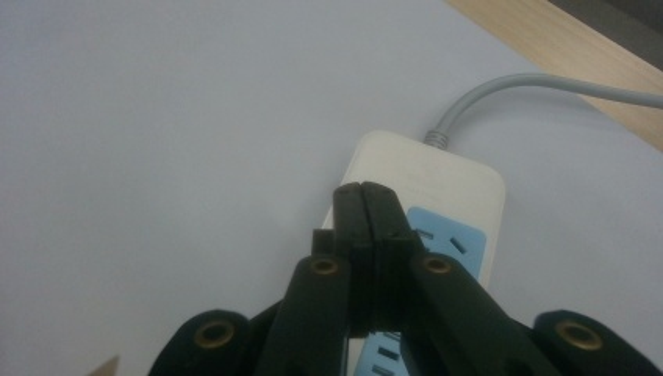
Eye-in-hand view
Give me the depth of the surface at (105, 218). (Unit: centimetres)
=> 17.1 cm.
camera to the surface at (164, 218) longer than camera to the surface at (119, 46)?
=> No.
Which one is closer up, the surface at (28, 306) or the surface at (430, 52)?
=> The surface at (28, 306).
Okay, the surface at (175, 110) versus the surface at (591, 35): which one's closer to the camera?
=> The surface at (175, 110).
